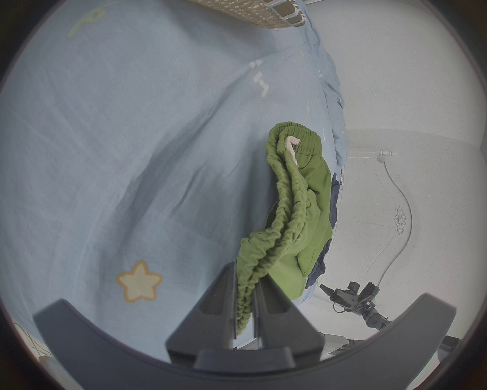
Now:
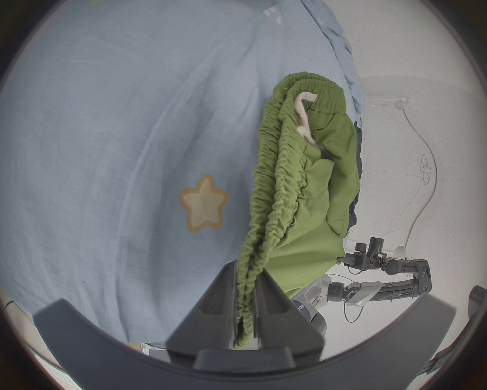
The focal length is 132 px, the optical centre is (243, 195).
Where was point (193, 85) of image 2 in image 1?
[133, 172]
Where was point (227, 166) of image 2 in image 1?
[164, 253]
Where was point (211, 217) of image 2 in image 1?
[145, 293]
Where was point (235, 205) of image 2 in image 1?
[171, 284]
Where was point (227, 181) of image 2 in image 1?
[162, 265]
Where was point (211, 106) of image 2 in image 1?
[150, 196]
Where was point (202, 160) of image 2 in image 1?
[137, 249]
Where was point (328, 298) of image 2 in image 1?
hidden
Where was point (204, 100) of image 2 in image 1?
[143, 190]
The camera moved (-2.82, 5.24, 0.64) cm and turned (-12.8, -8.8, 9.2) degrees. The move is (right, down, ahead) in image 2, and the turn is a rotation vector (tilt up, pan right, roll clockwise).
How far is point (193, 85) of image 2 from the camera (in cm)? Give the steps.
Match in image 1: (133, 172)
Lens distortion: too large to triangulate
Depth: about 6.7 cm
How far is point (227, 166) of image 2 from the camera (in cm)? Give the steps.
Match in image 1: (164, 253)
Lens distortion: too large to triangulate
Depth: about 9.6 cm
